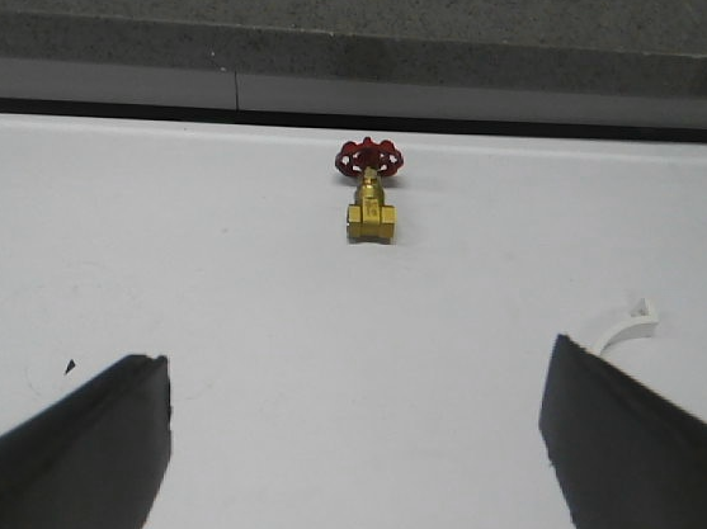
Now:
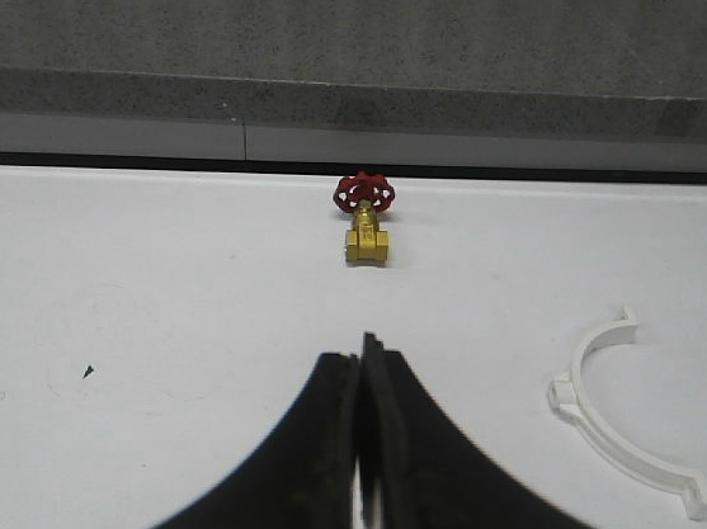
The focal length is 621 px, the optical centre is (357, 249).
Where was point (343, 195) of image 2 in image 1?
[346, 159]
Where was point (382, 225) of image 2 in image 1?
[388, 194]
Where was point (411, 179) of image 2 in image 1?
[422, 134]
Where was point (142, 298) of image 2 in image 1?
[127, 281]
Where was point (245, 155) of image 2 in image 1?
[237, 105]
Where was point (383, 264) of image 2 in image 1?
[388, 241]
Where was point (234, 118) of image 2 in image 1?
[224, 68]
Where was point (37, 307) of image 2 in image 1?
[13, 290]
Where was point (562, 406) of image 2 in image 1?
hidden
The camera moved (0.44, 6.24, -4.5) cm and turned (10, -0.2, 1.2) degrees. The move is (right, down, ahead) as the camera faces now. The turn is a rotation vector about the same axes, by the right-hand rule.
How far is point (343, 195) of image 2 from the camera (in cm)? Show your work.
Match in image 1: (346, 159)
Lens distortion: small
With the camera's turn undone = (346, 159) rotated by (-10, 0.2, -1.2) degrees = (348, 268)
Shift in y = 268 - 195 = 73 px
Pixels from centre = 268 - 249 = 19 px
Depth = (focal length * move down - pixels from centre * move ahead) / shift = (621 * 6.24 - 19 * (-4.5)) / 73 = (3875.04 - (-85.5)) / 73 = 3960.54 / 73 = 54.3 cm
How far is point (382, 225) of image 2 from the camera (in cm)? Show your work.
Match in image 1: (388, 194)
Lens distortion: small
With the camera's turn undone = (388, 194) rotated by (-10, 0.2, -1.2) degrees = (390, 302)
Shift in y = 302 - 225 = 77 px
Pixels from centre = 302 - 249 = 53 px
Depth = (focal length * move down - pixels from centre * move ahead) / shift = (621 * 6.24 - 53 * (-4.5)) / 77 = (3875.04 - (-238.5)) / 77 = 4113.54 / 77 = 53.4 cm
